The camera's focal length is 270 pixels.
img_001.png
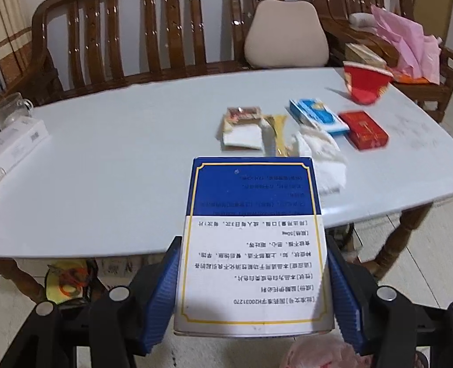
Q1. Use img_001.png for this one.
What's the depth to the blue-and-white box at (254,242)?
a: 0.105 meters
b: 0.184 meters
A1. a

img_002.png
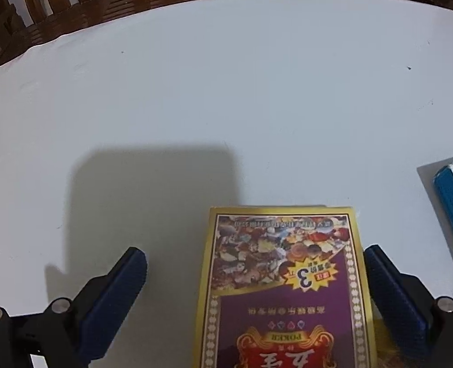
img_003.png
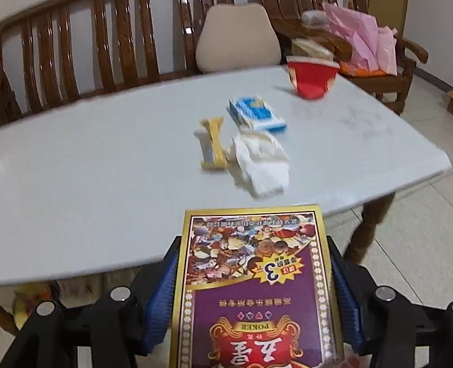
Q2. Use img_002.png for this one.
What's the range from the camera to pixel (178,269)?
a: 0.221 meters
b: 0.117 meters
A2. b

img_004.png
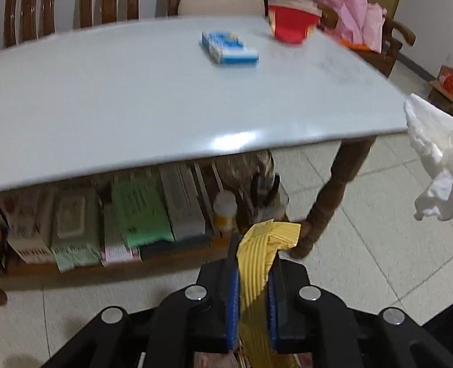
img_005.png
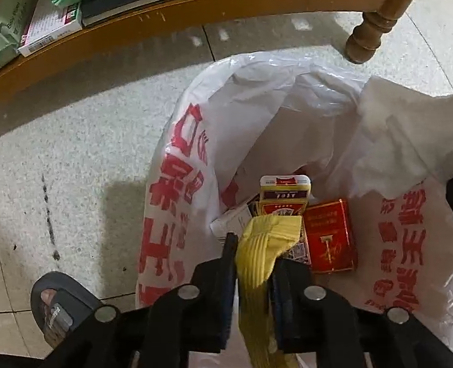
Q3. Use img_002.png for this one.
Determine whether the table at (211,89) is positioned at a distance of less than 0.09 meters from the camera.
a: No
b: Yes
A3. a

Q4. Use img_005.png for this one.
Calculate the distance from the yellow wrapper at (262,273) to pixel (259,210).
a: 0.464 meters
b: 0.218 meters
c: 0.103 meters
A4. b

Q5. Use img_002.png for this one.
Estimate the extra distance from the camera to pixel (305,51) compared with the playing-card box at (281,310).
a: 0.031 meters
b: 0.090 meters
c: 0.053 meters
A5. b

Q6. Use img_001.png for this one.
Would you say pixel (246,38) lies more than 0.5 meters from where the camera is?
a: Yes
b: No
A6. a

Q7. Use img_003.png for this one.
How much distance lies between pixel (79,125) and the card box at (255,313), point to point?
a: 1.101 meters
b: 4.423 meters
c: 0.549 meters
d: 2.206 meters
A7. c

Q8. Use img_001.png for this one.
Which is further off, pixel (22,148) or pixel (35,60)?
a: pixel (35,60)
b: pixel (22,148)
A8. a

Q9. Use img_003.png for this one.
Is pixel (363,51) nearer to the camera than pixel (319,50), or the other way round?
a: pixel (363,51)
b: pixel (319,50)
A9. b

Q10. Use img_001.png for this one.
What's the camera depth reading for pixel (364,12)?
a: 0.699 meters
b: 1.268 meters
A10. b

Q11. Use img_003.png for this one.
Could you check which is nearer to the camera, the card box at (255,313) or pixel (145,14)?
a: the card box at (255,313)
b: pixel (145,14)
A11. a

